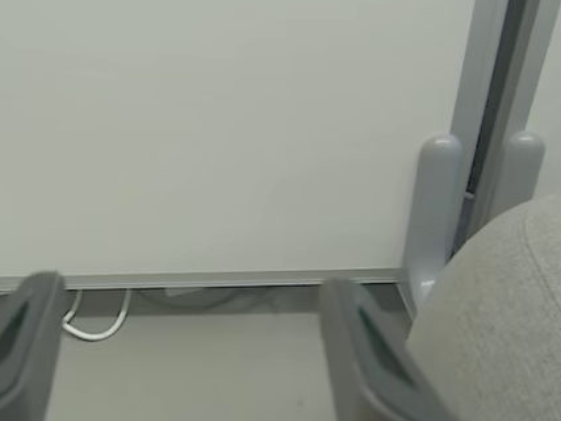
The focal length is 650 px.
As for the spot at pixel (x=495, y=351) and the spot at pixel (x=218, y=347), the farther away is the spot at pixel (x=218, y=347).
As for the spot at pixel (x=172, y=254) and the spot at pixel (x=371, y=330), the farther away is the spot at pixel (x=172, y=254).
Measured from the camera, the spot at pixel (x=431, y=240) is 71 centimetres away.
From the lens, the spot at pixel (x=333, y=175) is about 67 centimetres away.
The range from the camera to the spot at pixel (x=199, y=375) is 70 centimetres.
